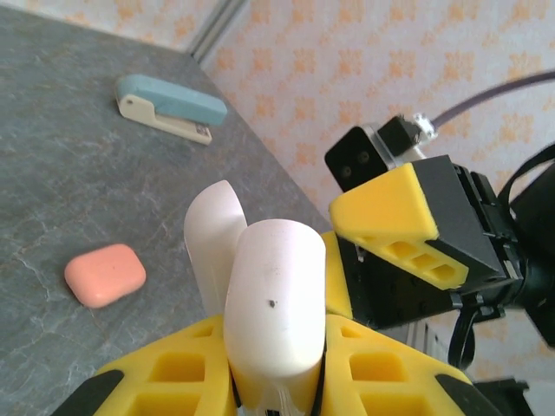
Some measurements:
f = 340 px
Would you say the open white case at (273, 295) or the pink case at (106, 275) is farther from the camera?
The pink case
the depth at the point at (182, 50), in inches? No need to be exact.
29 inches
please estimate depth for the point at (264, 80)
In inches, please. No need to be exact.
29 inches
Range to the point at (260, 242), in inches? No need to be exact.
3 inches
I want to know how far the point at (169, 308) is from the camera. In inches, please. No need to be exact.
12 inches
Is the point at (243, 179) nearer to the camera than the point at (354, 133), or the other way round?
The point at (354, 133)
the camera and the point at (431, 321) more than 10 inches apart?
Yes
How distant is the open white case at (273, 295) from the pink case at (106, 275), in inches? No need to be exact.
10 inches
